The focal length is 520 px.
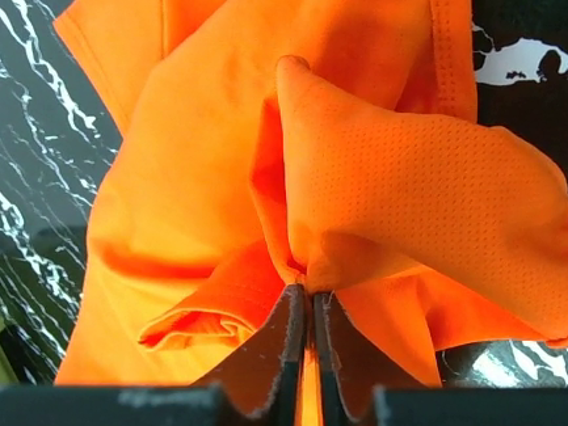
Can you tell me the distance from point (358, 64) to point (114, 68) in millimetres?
183

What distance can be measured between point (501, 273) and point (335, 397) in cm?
8.2

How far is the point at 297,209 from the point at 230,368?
0.070 meters

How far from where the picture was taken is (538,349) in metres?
0.210

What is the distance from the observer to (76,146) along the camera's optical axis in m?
0.387

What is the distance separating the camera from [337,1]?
7.41 inches

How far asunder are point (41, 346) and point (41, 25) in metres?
0.396

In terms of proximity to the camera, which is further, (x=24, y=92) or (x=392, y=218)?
(x=24, y=92)

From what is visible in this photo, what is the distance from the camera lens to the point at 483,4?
0.581 ft

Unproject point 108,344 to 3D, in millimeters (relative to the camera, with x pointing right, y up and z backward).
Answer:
(-144, -108, -426)

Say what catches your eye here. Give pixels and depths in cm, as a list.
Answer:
- orange cloth (415, 186): 13.5 cm

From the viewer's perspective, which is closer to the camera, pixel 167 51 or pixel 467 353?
pixel 467 353

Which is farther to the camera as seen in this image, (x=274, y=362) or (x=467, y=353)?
(x=467, y=353)

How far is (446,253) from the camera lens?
0.448 ft

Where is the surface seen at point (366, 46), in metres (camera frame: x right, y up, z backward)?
(0.031, 0.062, -0.191)

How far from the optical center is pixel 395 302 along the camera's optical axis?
0.183 meters

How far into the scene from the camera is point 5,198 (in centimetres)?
50.7

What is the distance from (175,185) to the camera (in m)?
0.280
